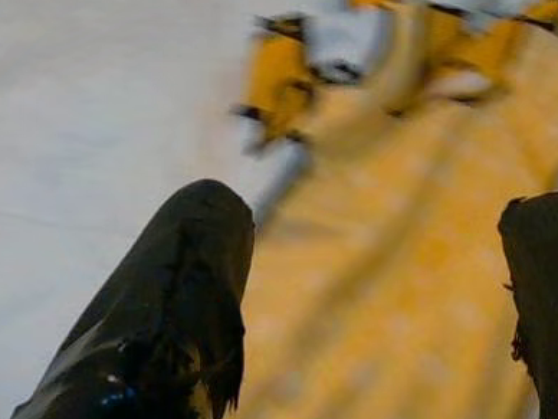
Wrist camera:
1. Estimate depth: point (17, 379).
~27.5 centimetres
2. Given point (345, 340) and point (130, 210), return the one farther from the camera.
Point (130, 210)
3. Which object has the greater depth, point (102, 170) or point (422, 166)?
Point (102, 170)
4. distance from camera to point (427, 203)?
~28.1 centimetres
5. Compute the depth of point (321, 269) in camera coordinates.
~25.8 centimetres
